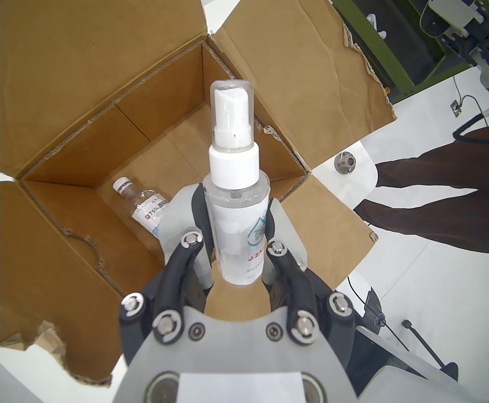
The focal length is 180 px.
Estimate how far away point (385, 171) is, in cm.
85.8
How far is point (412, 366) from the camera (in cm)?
33.8
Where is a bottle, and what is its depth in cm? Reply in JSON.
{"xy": [237, 189], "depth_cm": 9.9}
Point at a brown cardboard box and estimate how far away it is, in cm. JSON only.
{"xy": [106, 84], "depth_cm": 19.8}
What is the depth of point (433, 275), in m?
1.282
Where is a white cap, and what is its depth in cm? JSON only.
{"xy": [233, 151], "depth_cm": 8.9}
